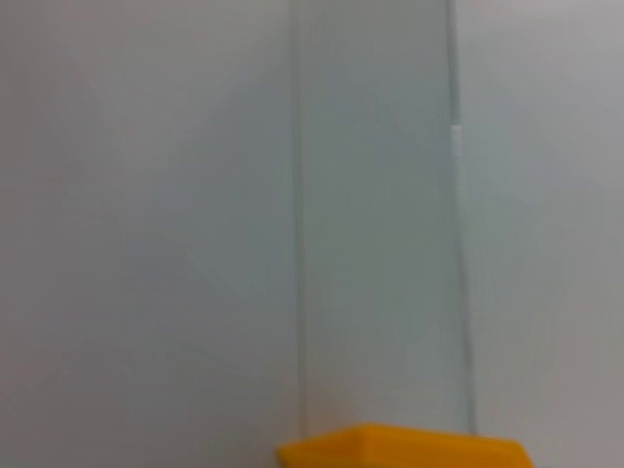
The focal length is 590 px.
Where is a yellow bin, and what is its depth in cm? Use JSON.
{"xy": [409, 449], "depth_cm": 61.6}
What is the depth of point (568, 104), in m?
0.855
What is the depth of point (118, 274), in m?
0.461
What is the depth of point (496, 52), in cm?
92.6
